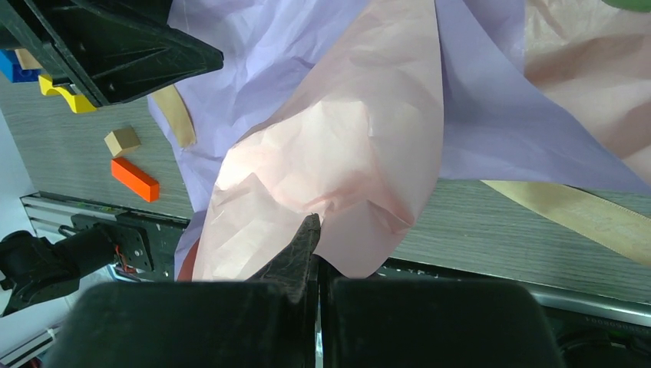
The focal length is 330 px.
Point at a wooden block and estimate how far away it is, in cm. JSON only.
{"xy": [123, 142], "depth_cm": 38.9}
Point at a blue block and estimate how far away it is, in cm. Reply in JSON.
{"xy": [19, 76], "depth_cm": 44.7}
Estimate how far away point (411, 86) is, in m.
0.140
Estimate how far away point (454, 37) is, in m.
0.167
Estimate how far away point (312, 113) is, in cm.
14.3
